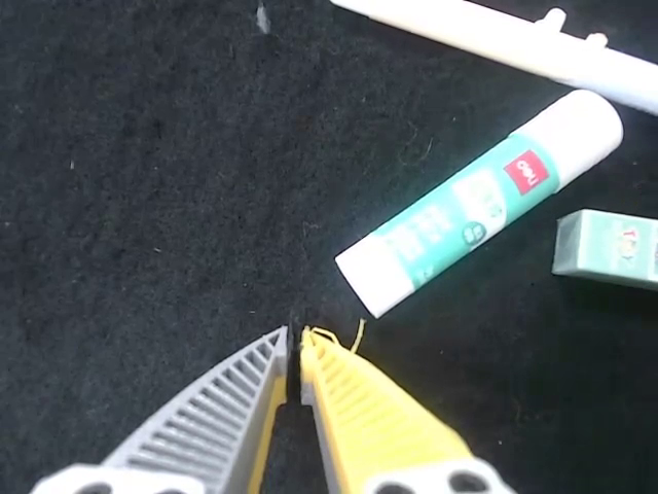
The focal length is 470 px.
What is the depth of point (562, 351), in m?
0.13
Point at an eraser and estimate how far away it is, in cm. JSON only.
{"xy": [607, 248], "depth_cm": 12.1}
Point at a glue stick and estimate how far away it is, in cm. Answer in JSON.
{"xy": [483, 201], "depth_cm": 11.8}
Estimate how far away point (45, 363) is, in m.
0.14
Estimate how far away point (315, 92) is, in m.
0.14
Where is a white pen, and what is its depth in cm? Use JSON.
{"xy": [514, 42], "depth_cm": 13.7}
